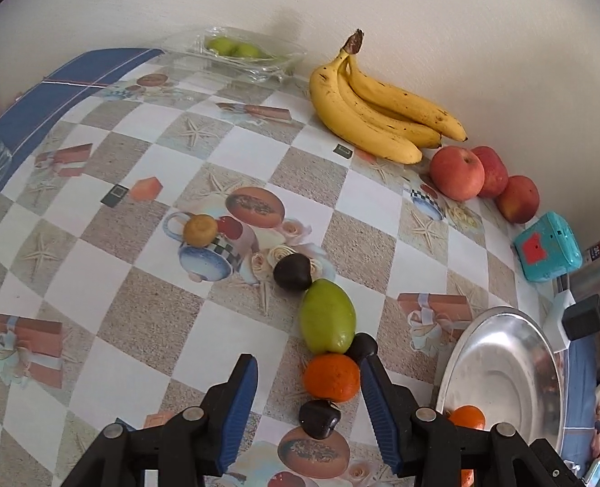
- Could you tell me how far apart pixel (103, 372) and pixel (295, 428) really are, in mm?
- 143 mm
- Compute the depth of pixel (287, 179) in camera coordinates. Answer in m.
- 0.268 m
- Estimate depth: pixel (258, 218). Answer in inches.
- 9.4 in
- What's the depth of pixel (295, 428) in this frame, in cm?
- 16.0 cm
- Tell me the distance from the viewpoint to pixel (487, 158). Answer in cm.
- 32.9 cm
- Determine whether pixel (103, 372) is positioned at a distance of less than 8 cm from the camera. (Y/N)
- N
